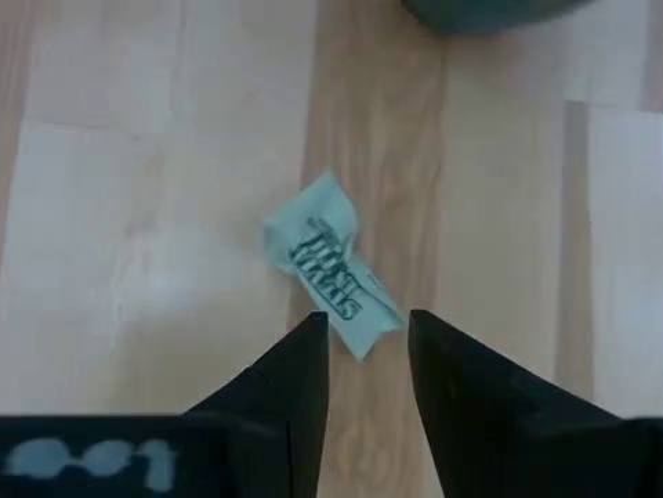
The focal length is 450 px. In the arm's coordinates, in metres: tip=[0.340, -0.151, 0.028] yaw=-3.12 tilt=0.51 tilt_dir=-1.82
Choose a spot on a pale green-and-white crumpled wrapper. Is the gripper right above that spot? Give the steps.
Pale green-and-white crumpled wrapper: at (328, 263)
Spot straight below the gripper: (353, 329)
Gap right in the picture ≈ -0.008 m
Gap up in the picture ≈ 0.020 m
Picture right, in the arm's axes = (cos(yaw), sin(yaw)) = (cos(-3.12), sin(-3.12)) = (-1.000, -0.022)
Picture up, in the arm's axes = (-sin(yaw), cos(yaw)) = (0.022, -1.000)
Move = gap right × picture right + gap up × picture up = -0.008 × (-1.000, -0.022) + 0.020 × (0.022, -1.000) = (0.008, -0.020) m
New position = tip + move = (0.340, -0.151) + (0.008, -0.020) = (0.348, -0.171) m
Length of the move = √(0.008² + (-0.020)²) = 0.022 m
Lined up (within 0.02 m)? 0.022 ≥ 0.02, so no
